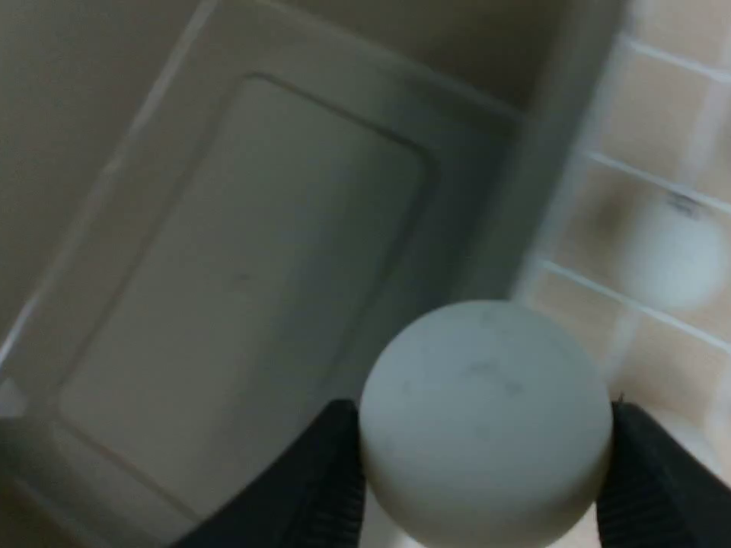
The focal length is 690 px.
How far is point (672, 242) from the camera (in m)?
0.26
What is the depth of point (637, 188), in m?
0.27
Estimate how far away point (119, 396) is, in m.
0.27
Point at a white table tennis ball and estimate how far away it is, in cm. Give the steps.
Position in the image: (486, 404)
Edges: (360, 424), (611, 424)
Size in the image = 611 - 360 = 251 px
Actual size: about 3.7 cm
Depth = focal length * actual size / size in the image = 690 * 3.7 / 251 = 10.2 cm
